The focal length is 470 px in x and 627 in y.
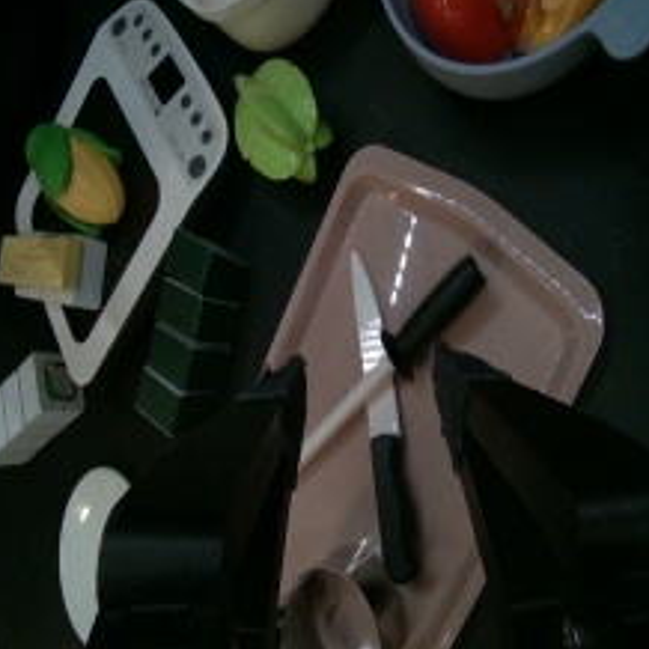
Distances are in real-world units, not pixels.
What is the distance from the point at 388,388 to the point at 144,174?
18.3cm

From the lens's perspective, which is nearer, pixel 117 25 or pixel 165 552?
pixel 165 552

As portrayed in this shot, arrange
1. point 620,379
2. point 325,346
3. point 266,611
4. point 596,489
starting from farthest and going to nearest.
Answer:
point 325,346, point 620,379, point 266,611, point 596,489

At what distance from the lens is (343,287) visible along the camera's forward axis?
0.255 m

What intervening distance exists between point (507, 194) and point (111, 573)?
205 millimetres

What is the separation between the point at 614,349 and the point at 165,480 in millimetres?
189

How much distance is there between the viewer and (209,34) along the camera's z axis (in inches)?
12.22

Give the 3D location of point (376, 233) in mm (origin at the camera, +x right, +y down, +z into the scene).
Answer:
(28, -37, 250)

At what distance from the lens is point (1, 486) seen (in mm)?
410

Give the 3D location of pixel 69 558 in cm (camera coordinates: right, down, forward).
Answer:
(-18.7, 12.9, 35.3)

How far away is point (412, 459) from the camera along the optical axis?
23.2 cm

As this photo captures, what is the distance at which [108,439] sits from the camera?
345mm

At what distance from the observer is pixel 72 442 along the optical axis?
365 millimetres

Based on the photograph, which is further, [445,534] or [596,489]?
[445,534]

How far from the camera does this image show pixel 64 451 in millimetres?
370

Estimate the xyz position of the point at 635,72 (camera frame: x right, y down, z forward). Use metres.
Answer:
(0.139, -0.084, 0.199)

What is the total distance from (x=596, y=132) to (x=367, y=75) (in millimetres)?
122

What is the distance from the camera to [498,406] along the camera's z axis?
0.101 metres

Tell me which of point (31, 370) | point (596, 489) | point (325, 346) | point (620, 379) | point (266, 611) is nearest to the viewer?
point (596, 489)

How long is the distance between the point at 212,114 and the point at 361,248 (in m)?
0.109

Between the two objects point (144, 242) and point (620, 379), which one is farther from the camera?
point (144, 242)

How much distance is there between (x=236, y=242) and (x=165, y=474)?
8.60 inches

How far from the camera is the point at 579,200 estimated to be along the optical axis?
8.11 inches
